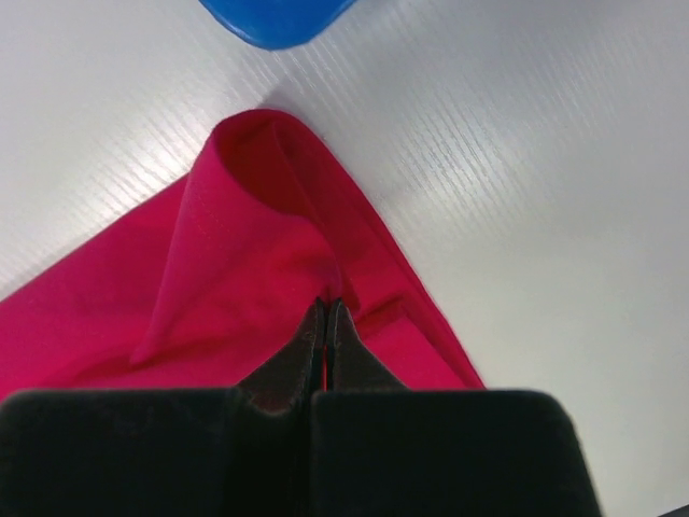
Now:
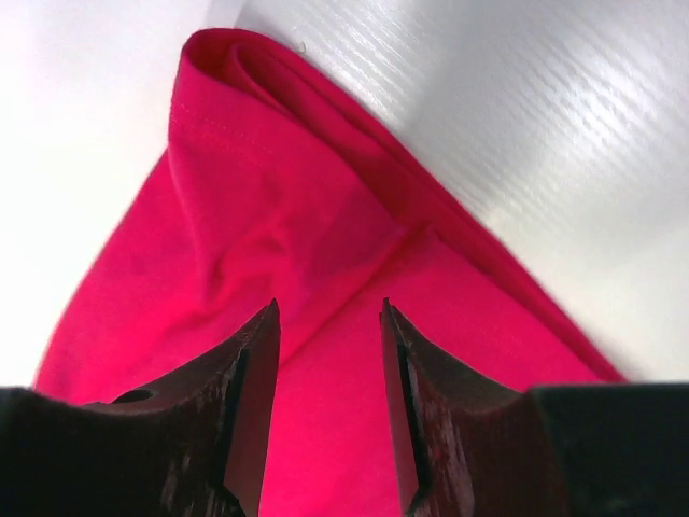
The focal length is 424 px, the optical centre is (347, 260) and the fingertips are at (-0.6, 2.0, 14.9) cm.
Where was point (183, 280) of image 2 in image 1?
[130, 331]
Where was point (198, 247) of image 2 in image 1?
[159, 306]
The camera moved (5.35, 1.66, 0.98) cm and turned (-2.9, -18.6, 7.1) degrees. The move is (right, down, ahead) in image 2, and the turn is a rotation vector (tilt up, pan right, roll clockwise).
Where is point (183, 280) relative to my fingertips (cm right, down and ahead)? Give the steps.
Match in image 1: (130, 331)
Lens distortion: small
Corrected for the turn = (130, 331) rotated by (2.9, 18.6, -7.1) degrees = (292, 319)
Disparity in x = 292 - 183 = 109 px
Pixels from centre = 292 - 347 = -55 px
Depth = (focal length * move right - pixels from centre * move ahead) / disparity = (424 * 5.35 - (-55) * 0.98) / 109 = (2268.4 - (-53.9)) / 109 = 2322.3 / 109 = 21.3 cm
Right of the camera = (x - centre x) * depth / focal length = (183 - 347) * 21.3 / 424 = -8.2 cm
Down from the camera = (y - centre y) * depth / focal length = (280 - 260) * 21.3 / 424 = 1.0 cm
Offset = (right, down, depth) - fingertips = (-8.2, 1.0, 21.3) - (-0.6, 2.0, 14.9) = (-7.6, -1.0, 6.4) cm
If I closed now, would that point be between the fingertips? no
